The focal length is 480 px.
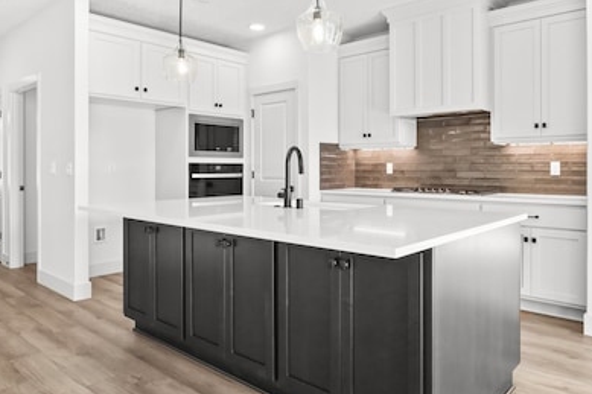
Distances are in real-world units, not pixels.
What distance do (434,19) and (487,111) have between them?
98cm

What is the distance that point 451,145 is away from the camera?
15.7 ft

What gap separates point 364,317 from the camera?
192 centimetres

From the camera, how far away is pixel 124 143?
5344mm

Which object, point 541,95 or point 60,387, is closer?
point 60,387

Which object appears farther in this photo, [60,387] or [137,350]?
[137,350]

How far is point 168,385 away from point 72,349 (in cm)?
94

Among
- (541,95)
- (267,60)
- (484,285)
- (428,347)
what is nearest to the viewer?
(428,347)

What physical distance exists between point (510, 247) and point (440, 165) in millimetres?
2607

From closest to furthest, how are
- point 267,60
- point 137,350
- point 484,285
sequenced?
point 484,285 < point 137,350 < point 267,60

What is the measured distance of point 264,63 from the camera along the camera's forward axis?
18.6 feet

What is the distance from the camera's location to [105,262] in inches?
209

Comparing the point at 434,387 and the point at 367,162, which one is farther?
the point at 367,162

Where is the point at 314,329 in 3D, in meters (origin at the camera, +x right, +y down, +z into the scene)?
(0.08, 0.57, 2.11)

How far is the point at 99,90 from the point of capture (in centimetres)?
451

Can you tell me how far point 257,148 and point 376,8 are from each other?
2.18 m

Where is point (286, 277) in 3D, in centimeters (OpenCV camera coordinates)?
(-4, 37, 222)

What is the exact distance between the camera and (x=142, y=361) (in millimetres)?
2946

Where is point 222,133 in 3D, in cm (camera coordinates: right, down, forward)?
(-84, -76, 562)

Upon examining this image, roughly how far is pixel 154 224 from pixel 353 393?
5.59ft

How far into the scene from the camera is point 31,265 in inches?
230

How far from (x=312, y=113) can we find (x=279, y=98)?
1.97 feet

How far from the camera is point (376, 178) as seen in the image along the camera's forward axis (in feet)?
18.3
